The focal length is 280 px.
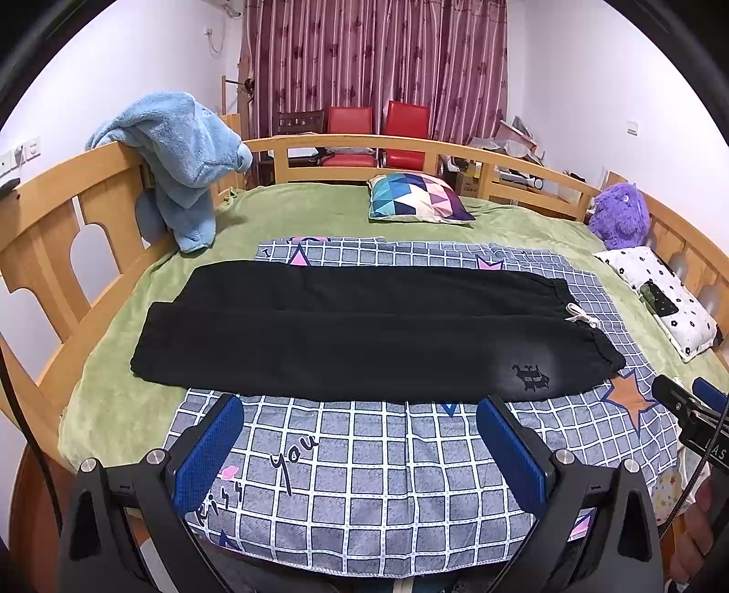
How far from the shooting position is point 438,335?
0.447m

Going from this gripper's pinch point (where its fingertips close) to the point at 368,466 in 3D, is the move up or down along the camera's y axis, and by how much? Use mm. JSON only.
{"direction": "down", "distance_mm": 144}

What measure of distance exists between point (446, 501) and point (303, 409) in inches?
8.68

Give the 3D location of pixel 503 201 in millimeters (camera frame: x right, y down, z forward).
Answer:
(698, -562, 1156)

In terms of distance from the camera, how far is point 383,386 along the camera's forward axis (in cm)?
38.4

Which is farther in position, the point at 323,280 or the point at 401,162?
the point at 401,162

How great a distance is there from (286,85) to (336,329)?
8.020ft

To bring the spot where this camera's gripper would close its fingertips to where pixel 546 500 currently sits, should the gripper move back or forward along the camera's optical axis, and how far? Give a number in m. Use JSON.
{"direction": "back", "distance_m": 0.077}

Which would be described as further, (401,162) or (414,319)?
(401,162)

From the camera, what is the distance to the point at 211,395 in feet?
1.187

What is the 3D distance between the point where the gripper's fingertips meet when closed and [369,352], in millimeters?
289

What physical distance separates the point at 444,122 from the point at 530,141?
2.546ft

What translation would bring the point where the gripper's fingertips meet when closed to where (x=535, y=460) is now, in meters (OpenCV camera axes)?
(0.055, 0.010, -0.064)

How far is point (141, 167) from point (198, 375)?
2.027 ft

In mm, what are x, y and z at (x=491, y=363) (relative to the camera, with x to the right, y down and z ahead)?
(212, 74, 413)

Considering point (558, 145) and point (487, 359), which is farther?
point (558, 145)

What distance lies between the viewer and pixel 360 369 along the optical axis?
0.401 metres

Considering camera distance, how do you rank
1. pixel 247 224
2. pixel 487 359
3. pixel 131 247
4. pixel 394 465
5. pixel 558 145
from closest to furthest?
pixel 394 465, pixel 487 359, pixel 131 247, pixel 247 224, pixel 558 145

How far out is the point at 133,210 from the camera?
520 millimetres

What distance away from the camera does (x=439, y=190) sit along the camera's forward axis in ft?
3.042

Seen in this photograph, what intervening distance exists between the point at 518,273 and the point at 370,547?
2.124ft

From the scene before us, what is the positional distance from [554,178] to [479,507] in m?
1.445

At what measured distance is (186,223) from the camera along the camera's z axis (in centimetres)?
66.6

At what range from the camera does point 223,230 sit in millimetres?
812

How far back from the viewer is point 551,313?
1.654 feet

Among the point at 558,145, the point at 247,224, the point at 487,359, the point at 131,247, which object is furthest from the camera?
the point at 558,145

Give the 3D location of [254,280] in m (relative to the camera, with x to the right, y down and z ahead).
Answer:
(-0.221, -0.076, 0.558)
